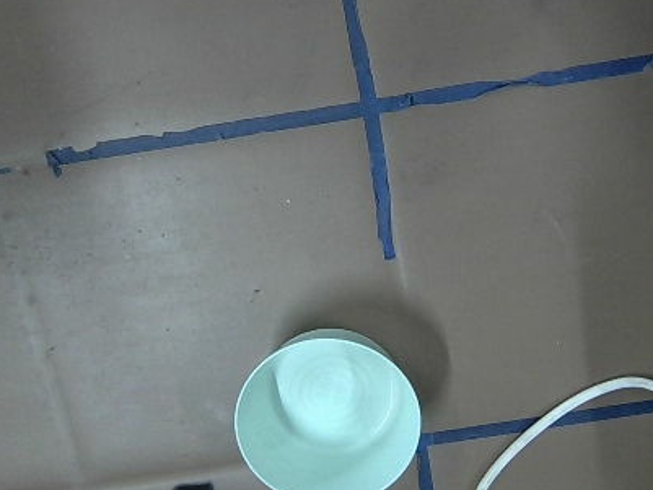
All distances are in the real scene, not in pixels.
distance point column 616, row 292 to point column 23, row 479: 437 millimeters
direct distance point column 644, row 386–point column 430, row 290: 165 millimeters
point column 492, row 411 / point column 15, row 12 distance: 402 millimeters
